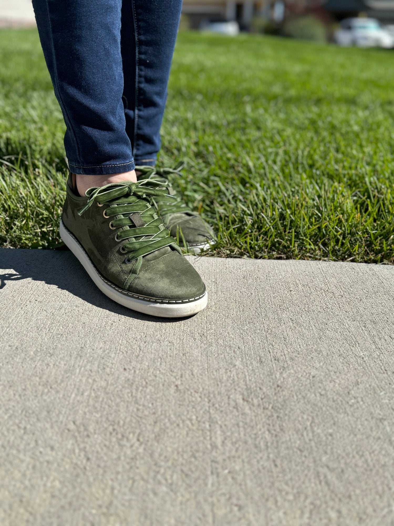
What width must the gripper clear to close on the suede upper @ (x=114, y=261), in centimeters? No need to be exact. 11 centimeters
Determine whether the shoe toe cap @ (x=168, y=278) is wider than 4 centimeters. Yes or no? yes
I'd like the distance from the camera to the green suede shoe @ (x=130, y=248). Report lengths in centimeters. No need to be exact. 100 centimeters
distance from camera to the shoe toe cap @ (x=168, y=278), in centimeters? No need to be exact. 97 centimeters
